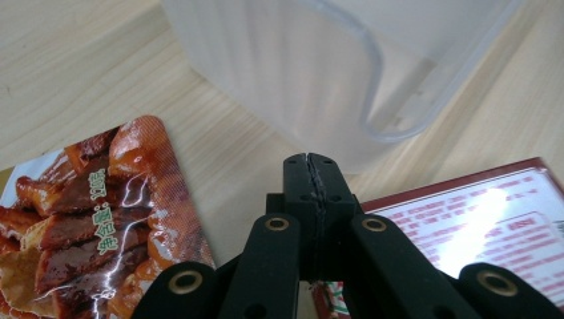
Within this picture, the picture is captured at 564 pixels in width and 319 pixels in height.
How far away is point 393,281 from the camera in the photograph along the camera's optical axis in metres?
0.053

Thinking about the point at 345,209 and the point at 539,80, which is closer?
the point at 345,209

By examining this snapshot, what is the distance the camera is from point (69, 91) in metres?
0.166

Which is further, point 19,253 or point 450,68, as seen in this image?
point 450,68

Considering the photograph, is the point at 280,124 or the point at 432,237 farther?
the point at 280,124

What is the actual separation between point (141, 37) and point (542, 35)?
0.900ft

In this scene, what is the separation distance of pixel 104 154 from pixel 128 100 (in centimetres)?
3.9

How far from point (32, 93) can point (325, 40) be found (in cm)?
17.7

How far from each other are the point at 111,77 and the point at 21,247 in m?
0.100

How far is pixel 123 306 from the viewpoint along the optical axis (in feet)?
0.360

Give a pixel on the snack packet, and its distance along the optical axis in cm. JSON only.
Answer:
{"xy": [100, 219], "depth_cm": 12.4}

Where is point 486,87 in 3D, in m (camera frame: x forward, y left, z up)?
(0.179, -0.128, 0.046)

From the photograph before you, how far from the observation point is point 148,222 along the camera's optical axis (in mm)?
126

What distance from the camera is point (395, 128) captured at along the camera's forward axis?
16.3 centimetres

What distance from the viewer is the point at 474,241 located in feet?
0.370

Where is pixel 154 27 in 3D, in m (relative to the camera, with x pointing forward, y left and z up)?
(0.190, 0.084, 0.088)

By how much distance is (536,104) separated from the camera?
0.175m

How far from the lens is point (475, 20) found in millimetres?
204
